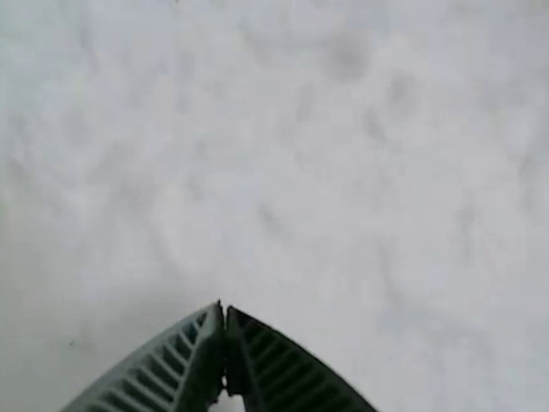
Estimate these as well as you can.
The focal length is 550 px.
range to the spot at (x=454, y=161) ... 12.5 centimetres
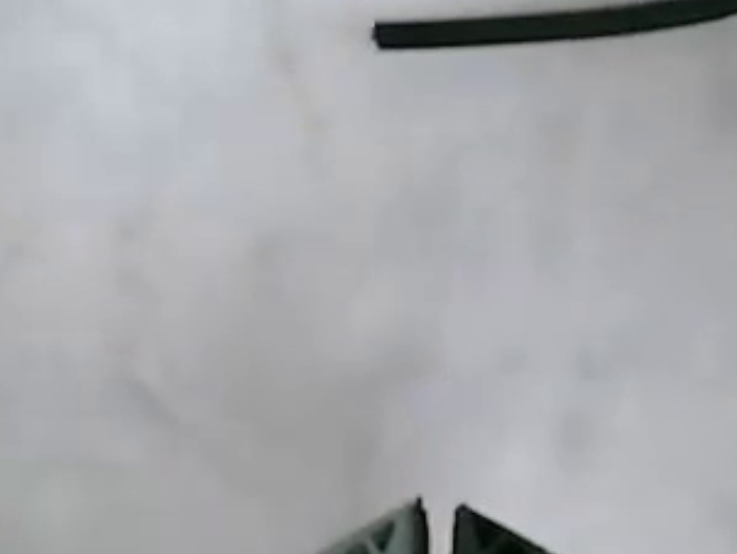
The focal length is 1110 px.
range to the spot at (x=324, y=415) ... 12.0 centimetres
